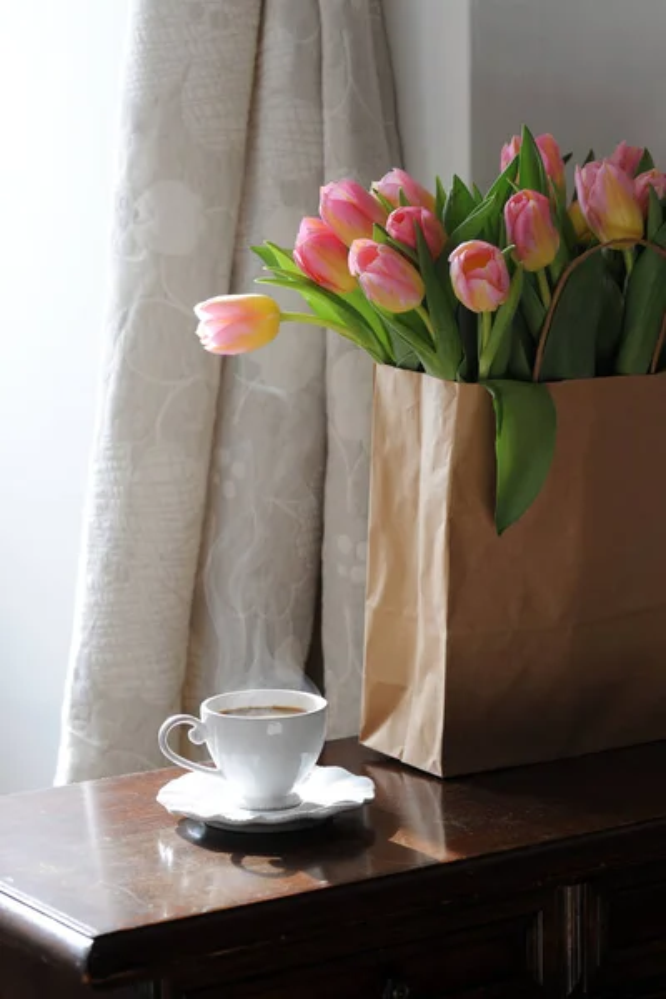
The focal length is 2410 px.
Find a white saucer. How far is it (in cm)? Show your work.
Location: (240, 820)
Opposite edges: (162, 805), (373, 796)
Size in pixels = √((373 − 162)² + (805 − 796)²) = 211 px
Actual size ≈ 14.1 cm
Distance = focal length × actual size / size in pixels = 2410 × 14.1 / 211 = 161.0 cm
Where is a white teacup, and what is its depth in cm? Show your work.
Location: (257, 743)
Opposite edges: (159, 738), (322, 745)
Size in pixels = √((322 − 159)² + (745 − 738)²) = 163 px
Actual size ≈ 10.8 cm
Distance = focal length × actual size / size in pixels = 2410 × 10.8 / 163 = 159.7 cm
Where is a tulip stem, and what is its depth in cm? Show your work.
Location: (313, 322)
Opposite edges: (280, 313), (348, 330)
Size in pixels = √((348 − 280)² + (330 − 313)²) = 70 px
Actual size ≈ 5.0 cm
Distance = focal length × actual size / size in pixels = 2410 × 5.0 / 70 = 172.1 cm
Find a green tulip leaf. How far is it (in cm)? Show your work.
Location: (520, 447)
Opposite edges: (501, 533), (525, 383)
Size in pixels = √((525 − 501)² + (533 − 383)²) = 152 px
Actual size ≈ 10.4 cm
Distance = focal length × actual size / size in pixels = 2410 × 10.4 / 152 = 164.9 cm
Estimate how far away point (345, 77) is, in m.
1.962
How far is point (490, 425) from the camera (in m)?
1.665
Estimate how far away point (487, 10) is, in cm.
192.4
